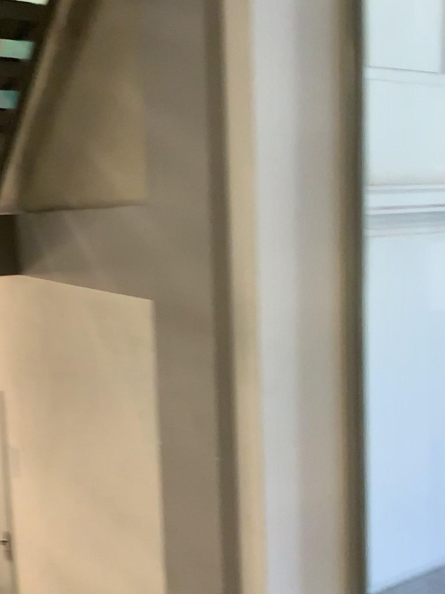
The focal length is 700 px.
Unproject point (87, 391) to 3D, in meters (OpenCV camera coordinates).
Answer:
(-0.65, 0.46, 3.34)

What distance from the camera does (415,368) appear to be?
2.73m

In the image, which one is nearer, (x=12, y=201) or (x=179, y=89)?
(x=179, y=89)

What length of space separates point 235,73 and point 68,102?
1254 mm

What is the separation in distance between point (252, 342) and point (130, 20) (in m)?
1.35

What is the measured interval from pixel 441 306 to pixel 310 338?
28.7 inches

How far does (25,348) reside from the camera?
13.1ft

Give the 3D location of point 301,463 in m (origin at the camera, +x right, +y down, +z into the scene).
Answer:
(0.26, 0.55, 2.30)

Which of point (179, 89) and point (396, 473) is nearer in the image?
point (179, 89)

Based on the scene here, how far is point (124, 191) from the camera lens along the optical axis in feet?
8.56

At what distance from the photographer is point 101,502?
11.2 feet

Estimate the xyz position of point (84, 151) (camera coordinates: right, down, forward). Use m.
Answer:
(-0.59, -0.62, 3.00)

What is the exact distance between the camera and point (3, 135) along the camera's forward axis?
11.5 feet

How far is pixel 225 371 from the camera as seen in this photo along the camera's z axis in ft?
7.65

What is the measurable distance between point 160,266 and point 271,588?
118 cm

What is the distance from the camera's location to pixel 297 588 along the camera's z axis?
234 centimetres

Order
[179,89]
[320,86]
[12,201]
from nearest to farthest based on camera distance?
[320,86] < [179,89] < [12,201]

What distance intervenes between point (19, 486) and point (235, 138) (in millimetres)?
3004

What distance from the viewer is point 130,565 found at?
10.4 feet

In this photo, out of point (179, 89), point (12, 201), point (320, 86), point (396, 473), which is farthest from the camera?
point (12, 201)

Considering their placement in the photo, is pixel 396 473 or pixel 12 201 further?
pixel 12 201

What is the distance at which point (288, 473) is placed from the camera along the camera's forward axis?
2.29 metres

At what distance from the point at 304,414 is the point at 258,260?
53 cm
